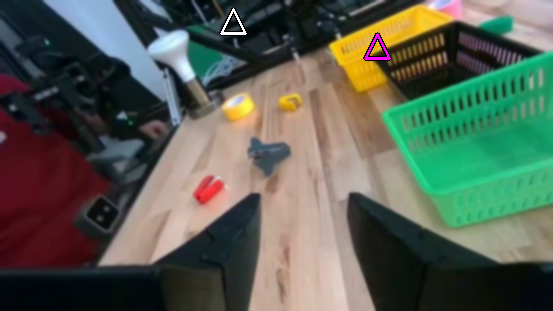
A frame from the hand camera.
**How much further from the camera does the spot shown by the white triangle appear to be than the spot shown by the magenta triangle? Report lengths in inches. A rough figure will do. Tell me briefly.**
Looks like 25 inches.

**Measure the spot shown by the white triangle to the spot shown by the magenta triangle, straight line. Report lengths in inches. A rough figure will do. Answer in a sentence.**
My estimate is 32 inches.

